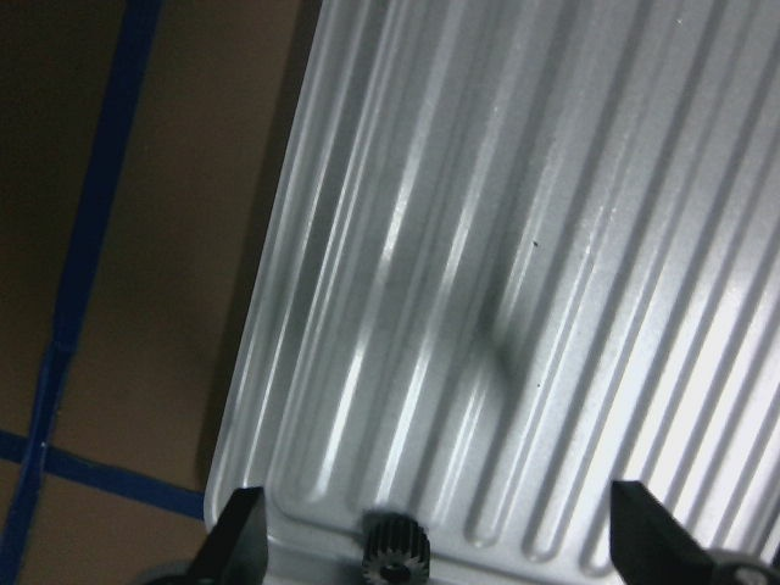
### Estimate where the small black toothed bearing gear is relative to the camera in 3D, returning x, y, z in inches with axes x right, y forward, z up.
[0.1, 7.0, -3.3]

